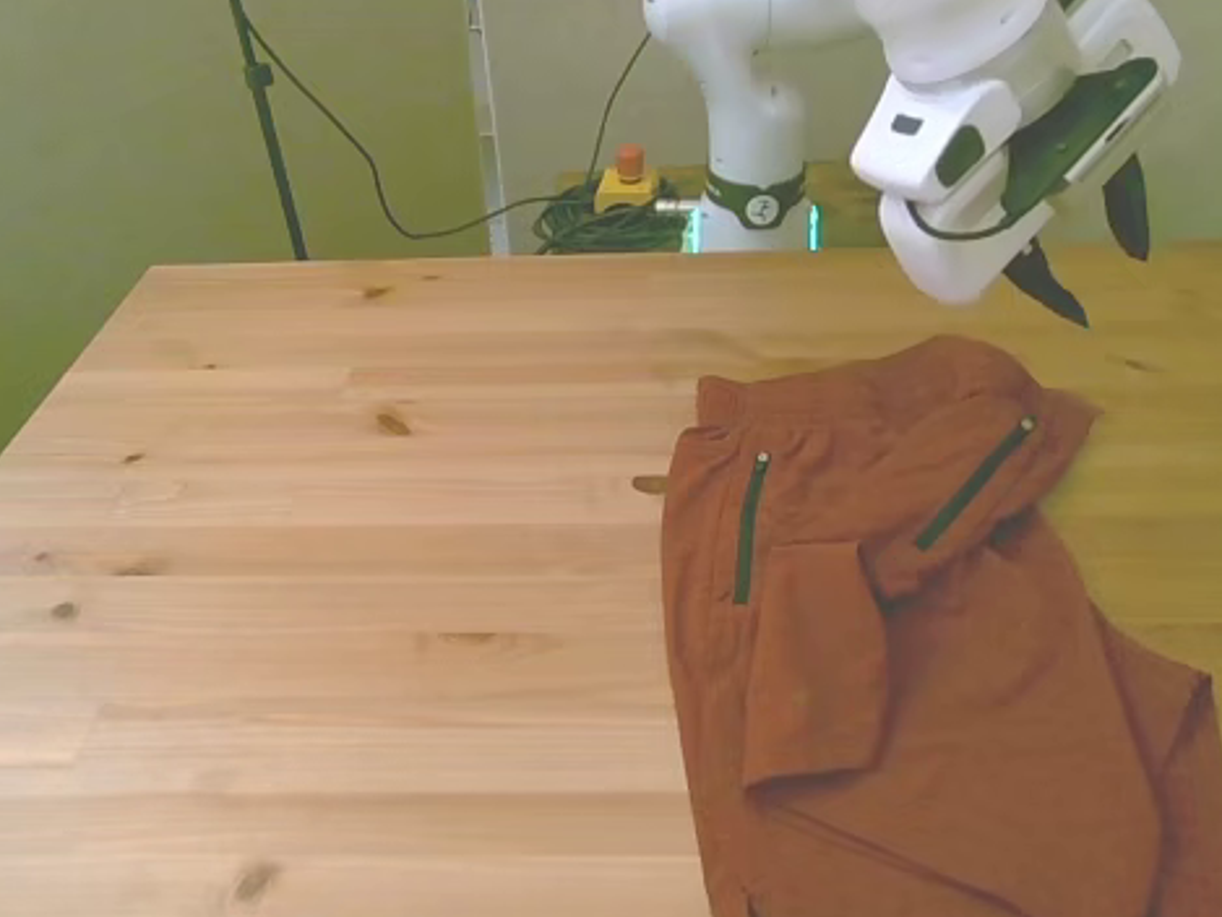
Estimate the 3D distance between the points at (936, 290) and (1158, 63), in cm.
17.6
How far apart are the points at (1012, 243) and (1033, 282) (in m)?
0.040
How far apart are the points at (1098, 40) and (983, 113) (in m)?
0.094
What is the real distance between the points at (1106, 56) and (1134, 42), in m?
0.020
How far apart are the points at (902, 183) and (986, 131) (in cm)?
4.8
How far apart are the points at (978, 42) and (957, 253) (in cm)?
11.7
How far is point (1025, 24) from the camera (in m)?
0.496
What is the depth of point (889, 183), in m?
0.532
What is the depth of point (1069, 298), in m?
0.614
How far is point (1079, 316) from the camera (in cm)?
62.3
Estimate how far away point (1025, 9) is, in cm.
49.2
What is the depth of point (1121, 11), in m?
0.547
